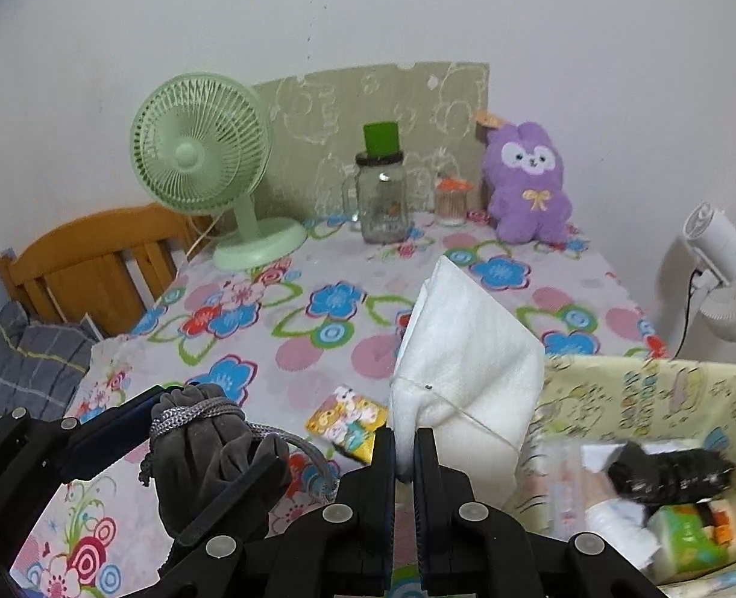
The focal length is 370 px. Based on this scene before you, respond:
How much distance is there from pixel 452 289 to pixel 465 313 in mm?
10

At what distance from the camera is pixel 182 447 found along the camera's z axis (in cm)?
11.0

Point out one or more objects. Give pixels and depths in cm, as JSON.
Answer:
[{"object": "green pack", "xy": [688, 536], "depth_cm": 13.0}, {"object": "cartoon tissue pack", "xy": [348, 424], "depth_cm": 27.4}, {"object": "white cloth pouch", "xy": [465, 367], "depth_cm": 12.5}]

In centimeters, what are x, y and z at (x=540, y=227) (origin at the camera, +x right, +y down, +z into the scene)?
(26.1, -11.6, 52.1)

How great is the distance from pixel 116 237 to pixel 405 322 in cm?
75.0

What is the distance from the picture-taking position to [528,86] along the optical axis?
1.737 ft

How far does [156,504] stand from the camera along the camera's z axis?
25.1 cm

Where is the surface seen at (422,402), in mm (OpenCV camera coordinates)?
(17, 34, 116)

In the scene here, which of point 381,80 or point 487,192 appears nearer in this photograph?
point 381,80

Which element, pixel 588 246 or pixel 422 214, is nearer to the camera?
pixel 588 246

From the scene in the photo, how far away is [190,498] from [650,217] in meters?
0.866

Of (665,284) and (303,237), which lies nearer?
(303,237)

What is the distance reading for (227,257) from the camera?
59.4cm

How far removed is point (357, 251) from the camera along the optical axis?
0.572 metres

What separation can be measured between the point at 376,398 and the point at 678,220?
30.44 inches

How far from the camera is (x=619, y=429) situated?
21.5 cm

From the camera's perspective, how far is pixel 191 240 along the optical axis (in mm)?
721

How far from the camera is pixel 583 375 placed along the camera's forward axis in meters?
0.203
